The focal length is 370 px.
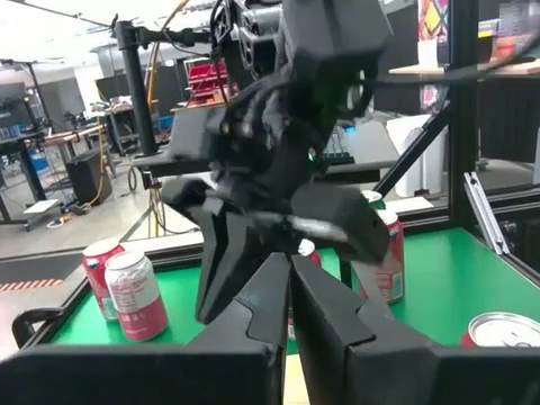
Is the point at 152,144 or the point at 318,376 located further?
the point at 152,144

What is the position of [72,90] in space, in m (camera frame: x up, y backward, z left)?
(1.527, -4.840, 2.693)

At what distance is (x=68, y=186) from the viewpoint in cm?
454.5

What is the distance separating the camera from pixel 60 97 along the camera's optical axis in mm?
4716

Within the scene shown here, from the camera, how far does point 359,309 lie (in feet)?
0.230

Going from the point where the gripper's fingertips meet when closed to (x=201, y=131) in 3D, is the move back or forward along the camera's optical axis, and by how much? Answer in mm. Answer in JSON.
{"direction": "forward", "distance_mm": 105}

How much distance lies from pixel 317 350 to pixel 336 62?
0.556 feet

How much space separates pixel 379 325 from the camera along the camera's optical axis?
0.210 feet

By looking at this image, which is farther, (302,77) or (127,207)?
(127,207)

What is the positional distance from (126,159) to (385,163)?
5129 millimetres

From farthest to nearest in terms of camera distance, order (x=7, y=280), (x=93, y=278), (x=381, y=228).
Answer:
(x=7, y=280) → (x=93, y=278) → (x=381, y=228)

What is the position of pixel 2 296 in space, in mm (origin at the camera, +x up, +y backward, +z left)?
(-669, -2490, 1905)

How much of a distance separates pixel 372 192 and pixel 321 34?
1.372 feet

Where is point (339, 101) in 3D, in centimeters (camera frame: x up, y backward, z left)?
(6.7, -24.5, -4.6)

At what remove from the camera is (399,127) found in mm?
2857

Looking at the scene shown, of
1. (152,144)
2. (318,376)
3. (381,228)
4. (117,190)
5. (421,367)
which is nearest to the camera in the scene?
(421,367)

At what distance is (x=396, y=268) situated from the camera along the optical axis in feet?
1.604

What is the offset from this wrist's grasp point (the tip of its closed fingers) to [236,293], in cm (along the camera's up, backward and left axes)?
(-4.0, -13.3, 2.8)

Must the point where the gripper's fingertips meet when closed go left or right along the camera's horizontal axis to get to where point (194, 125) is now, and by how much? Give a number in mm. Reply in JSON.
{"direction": "left", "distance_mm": 52}

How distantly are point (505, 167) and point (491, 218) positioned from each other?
3030mm

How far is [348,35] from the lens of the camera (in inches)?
7.94

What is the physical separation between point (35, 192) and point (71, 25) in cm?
225.2

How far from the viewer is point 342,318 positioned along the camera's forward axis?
0.067m

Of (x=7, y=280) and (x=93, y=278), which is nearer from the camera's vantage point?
(x=93, y=278)

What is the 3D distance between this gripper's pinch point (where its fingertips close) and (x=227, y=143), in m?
0.121

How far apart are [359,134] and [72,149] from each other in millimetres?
4161

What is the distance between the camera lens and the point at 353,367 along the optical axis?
57mm
